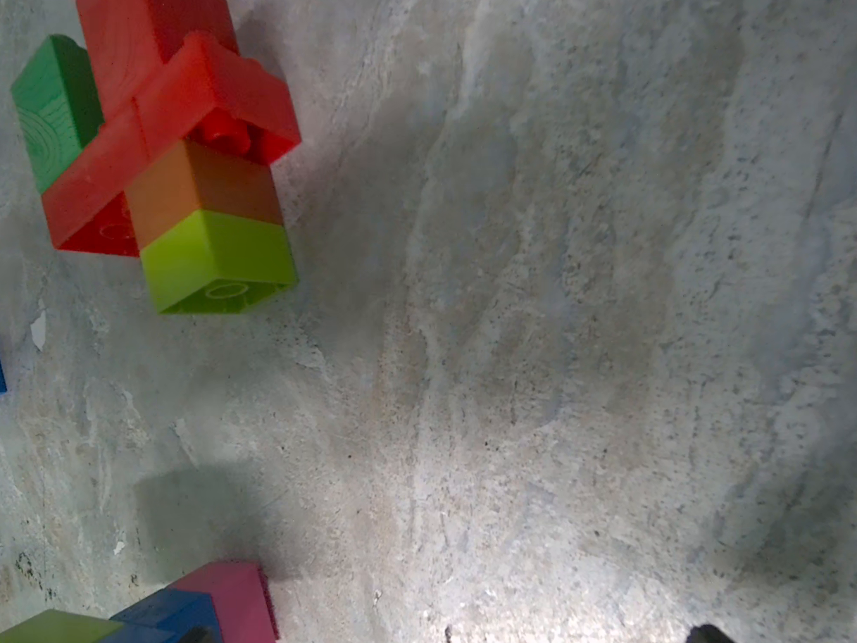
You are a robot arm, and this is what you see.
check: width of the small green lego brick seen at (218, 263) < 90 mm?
Yes
